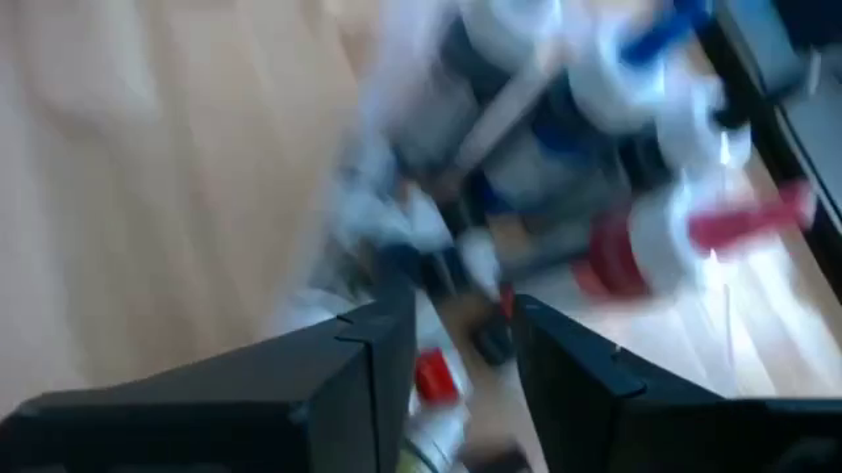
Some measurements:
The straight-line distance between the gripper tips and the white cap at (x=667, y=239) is 59 millimeters.
